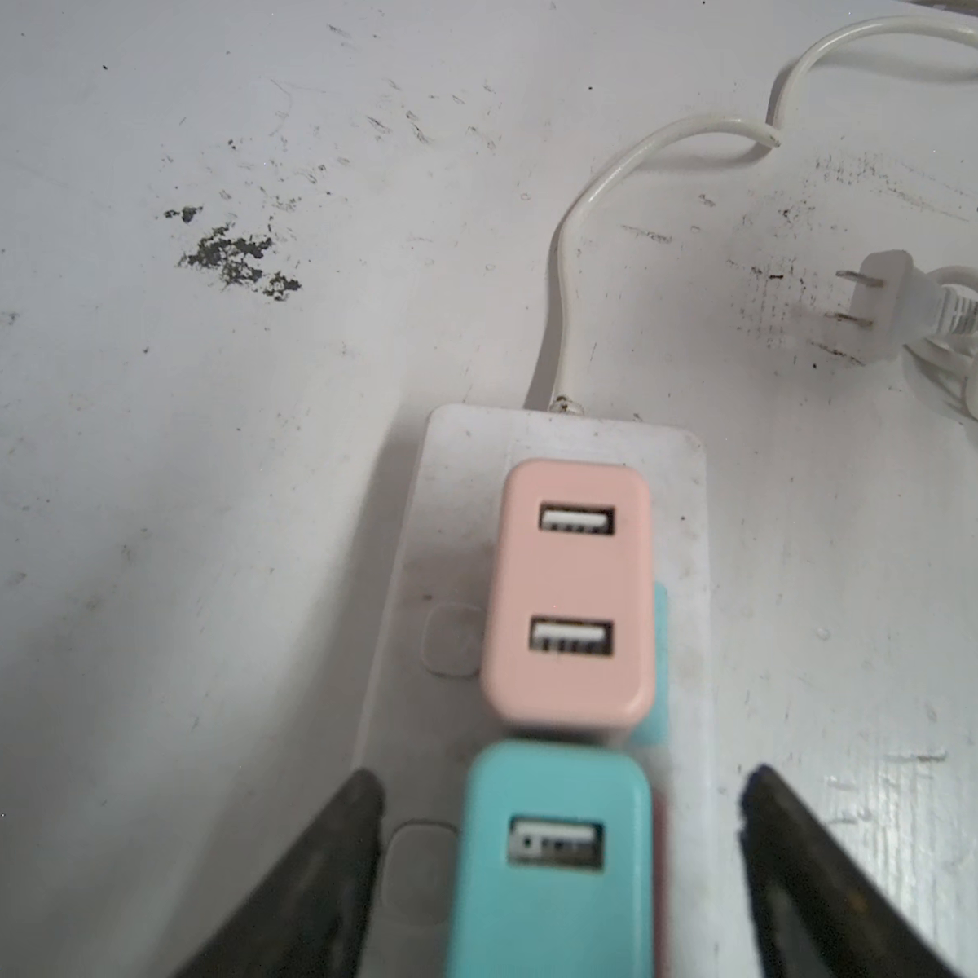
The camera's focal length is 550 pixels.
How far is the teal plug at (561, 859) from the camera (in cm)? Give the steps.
True span ~ 2.5 cm
Endpoints: (459, 859), (652, 859)
Span in the image = 652 - 459 = 193 px
Distance from the camera = focal length * true span / span in the image = 550 * 2.5 / 193 = 7.1 cm
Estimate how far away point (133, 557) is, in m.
0.160
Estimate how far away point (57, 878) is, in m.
0.128
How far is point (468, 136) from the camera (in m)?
0.246
